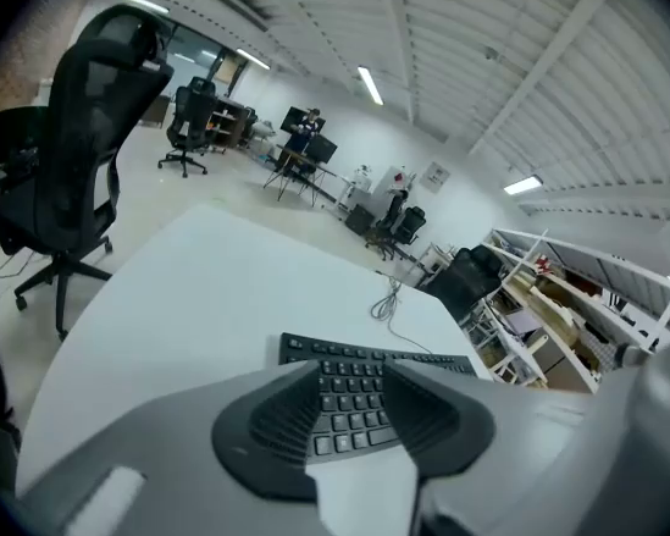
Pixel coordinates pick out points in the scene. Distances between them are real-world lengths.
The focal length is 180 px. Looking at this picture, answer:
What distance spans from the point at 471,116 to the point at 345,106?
2.972m

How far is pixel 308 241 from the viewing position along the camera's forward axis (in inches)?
86.17

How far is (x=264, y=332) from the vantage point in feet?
0.682

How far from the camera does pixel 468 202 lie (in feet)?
10.604

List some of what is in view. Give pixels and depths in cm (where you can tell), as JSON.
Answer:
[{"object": "white table", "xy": [176, 319]}, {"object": "coiled cable", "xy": [387, 298]}, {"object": "black office chair", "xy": [77, 134]}, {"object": "black keyboard", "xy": [377, 357], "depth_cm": 22.8}]

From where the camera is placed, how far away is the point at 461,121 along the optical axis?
2326 mm

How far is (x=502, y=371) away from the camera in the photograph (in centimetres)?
84.3

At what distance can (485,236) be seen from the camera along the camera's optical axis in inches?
129.44

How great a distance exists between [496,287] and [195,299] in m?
1.942

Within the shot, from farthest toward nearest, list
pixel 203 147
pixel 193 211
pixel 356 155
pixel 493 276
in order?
pixel 356 155 > pixel 203 147 > pixel 493 276 > pixel 193 211

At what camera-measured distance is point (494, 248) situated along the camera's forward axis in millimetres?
2675

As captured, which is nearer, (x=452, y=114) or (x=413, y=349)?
(x=413, y=349)

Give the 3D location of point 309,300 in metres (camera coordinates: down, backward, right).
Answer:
(0.052, -0.290, -0.041)

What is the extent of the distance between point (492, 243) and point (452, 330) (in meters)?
4.058

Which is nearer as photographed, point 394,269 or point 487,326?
point 487,326

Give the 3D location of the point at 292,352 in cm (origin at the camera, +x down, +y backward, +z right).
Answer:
(9.2, -19.1, -4.8)

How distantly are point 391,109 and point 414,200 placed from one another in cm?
231.3

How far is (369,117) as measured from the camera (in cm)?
363.7
